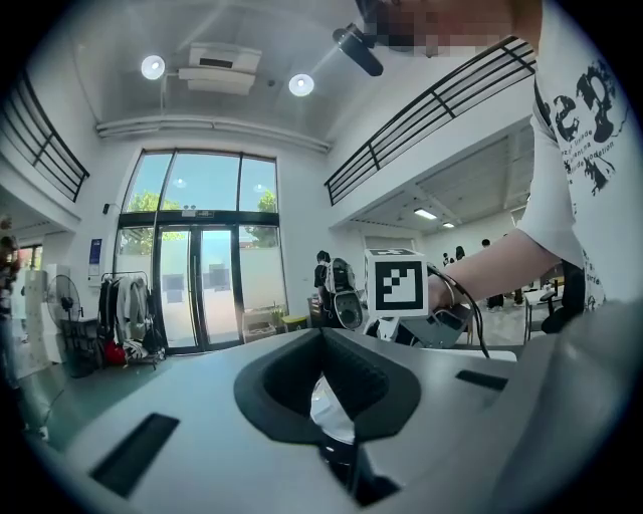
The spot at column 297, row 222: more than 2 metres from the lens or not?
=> yes
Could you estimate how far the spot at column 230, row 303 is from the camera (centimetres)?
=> I'd estimate 299.2 centimetres.
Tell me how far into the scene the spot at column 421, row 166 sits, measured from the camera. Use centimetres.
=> About 209.7 centimetres.
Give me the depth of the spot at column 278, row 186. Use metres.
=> Close to 3.974 metres.
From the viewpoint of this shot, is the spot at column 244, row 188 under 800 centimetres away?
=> yes
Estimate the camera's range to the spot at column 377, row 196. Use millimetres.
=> 2967 millimetres or so.
